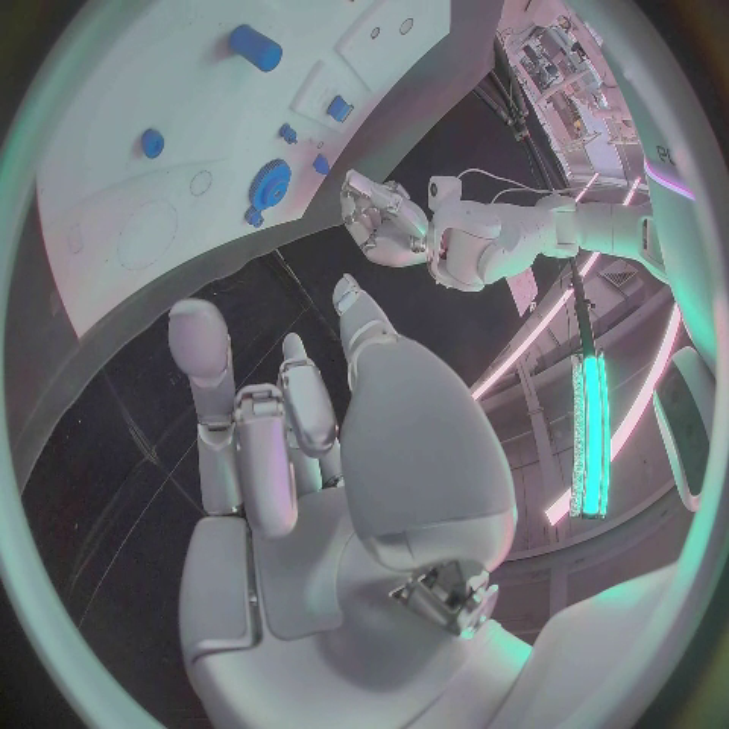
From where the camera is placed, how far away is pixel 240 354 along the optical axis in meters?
0.696

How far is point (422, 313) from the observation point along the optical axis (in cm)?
104.6

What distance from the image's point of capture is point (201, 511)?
481 millimetres

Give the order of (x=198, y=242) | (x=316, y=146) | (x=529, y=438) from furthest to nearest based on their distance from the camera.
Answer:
(x=529, y=438) → (x=316, y=146) → (x=198, y=242)

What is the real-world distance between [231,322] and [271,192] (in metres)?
0.589

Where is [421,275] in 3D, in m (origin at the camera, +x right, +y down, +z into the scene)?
(0.324, -0.363, 0.980)

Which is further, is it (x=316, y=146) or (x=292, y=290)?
(x=292, y=290)

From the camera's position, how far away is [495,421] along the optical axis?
8.599ft

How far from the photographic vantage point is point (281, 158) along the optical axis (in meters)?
0.195

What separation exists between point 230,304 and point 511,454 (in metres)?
3.472

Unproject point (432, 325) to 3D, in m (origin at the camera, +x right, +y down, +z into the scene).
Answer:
(0.404, -0.169, 1.067)

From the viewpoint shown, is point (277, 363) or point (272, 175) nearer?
point (272, 175)

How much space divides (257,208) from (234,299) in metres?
0.562

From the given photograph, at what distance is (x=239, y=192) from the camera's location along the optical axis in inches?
7.17

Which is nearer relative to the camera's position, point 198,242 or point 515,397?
point 198,242

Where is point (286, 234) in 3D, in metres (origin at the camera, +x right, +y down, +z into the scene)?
(-0.152, -0.220, 0.387)

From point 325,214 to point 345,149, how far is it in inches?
8.01

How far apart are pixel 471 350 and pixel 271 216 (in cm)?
116.7

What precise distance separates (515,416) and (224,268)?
133.36 inches

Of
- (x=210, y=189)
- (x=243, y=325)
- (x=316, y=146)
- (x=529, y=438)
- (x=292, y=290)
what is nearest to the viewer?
(x=210, y=189)

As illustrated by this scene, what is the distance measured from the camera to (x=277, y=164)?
189mm

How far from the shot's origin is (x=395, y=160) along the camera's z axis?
1.703 feet

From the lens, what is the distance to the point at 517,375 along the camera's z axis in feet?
8.198
